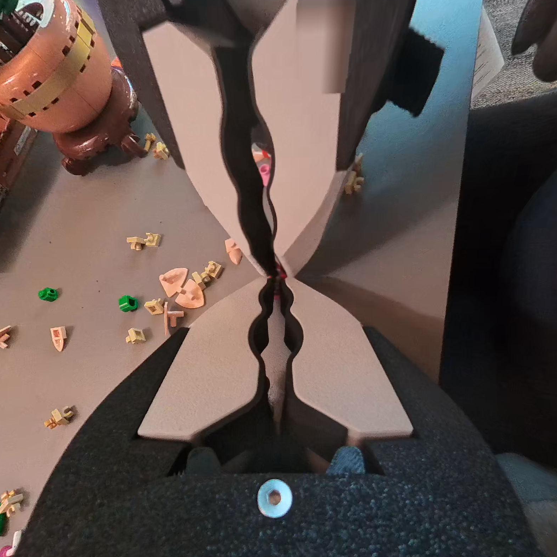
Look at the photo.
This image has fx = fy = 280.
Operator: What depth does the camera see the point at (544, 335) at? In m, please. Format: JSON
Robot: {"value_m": 0.168}
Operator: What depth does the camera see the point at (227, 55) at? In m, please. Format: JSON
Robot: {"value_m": 0.091}
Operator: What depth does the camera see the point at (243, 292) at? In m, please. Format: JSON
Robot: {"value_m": 0.113}
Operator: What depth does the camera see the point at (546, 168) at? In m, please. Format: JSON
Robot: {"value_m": 0.242}
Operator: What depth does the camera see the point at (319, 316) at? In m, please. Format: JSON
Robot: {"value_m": 0.100}
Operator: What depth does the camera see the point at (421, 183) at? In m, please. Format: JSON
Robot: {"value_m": 0.144}
